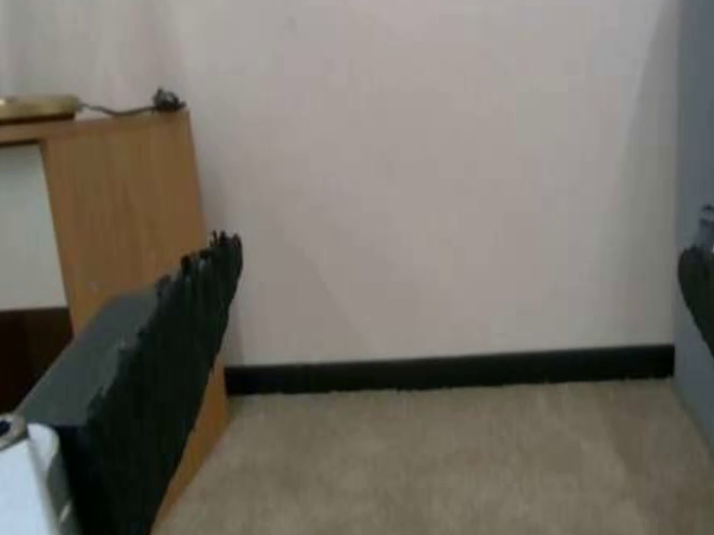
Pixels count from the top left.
more remote of the surface at (44, 285) and the surface at (311, 499) - the surface at (311, 499)
depth to the surface at (344, 335) - 40.5in
the surface at (577, 234) depth estimate - 35.6in
